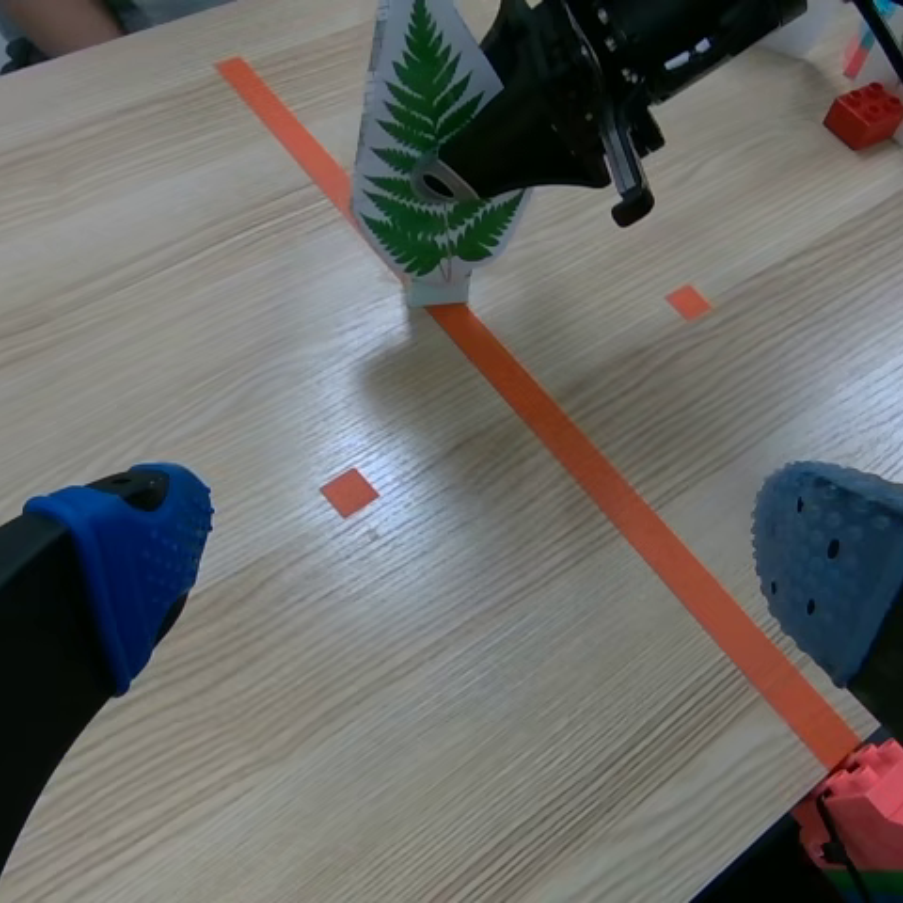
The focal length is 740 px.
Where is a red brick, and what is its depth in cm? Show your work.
Pixel: (866, 117)
Endpoints: (839, 96), (892, 136)
Span in the image = √((892 - 839)² + (136 - 96)²) = 66 px
Physical span ≈ 4.4 cm
Distance from the camera = focal length × physical span / span in the image = 740 × 4.4 / 66 = 49.3 cm
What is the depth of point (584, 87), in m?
0.25
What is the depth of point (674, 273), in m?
0.42
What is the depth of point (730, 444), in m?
0.36
